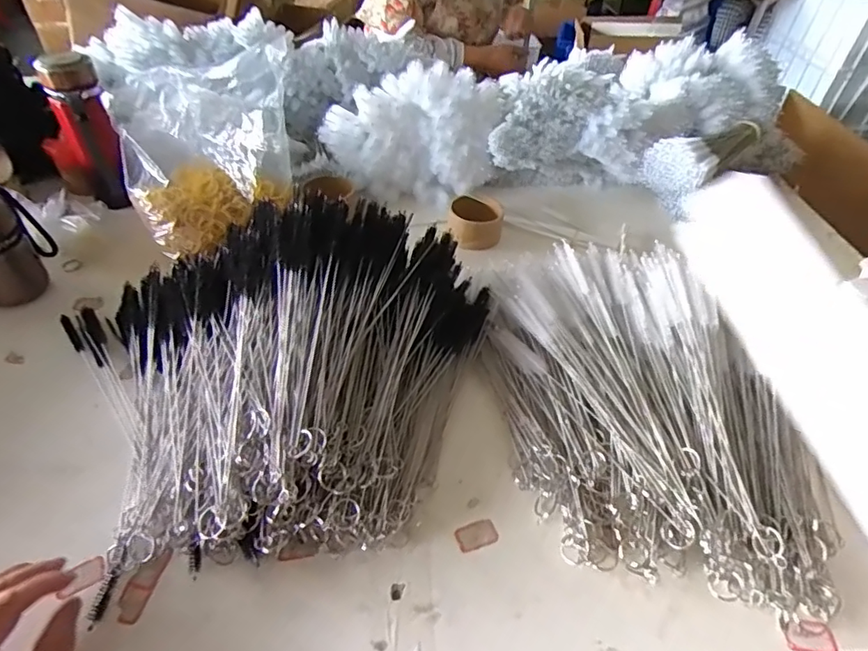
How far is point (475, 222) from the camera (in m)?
0.771
